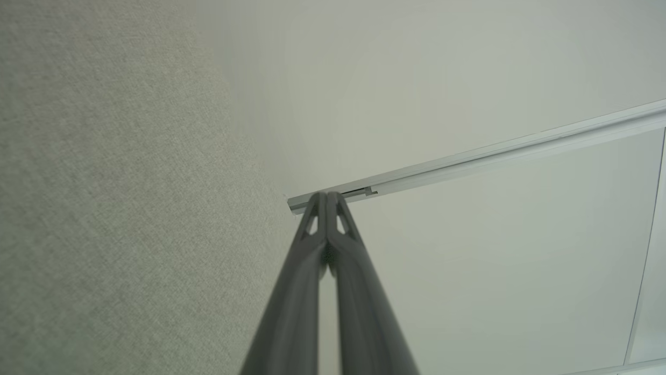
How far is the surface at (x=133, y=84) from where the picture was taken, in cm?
19.9 cm
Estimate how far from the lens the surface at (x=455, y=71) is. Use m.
0.606 m
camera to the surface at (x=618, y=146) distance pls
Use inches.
24.8 in
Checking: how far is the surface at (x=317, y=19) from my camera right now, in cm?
59.0 cm
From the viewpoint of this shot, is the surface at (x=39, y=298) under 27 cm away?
yep
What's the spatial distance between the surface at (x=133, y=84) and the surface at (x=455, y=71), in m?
0.629 m
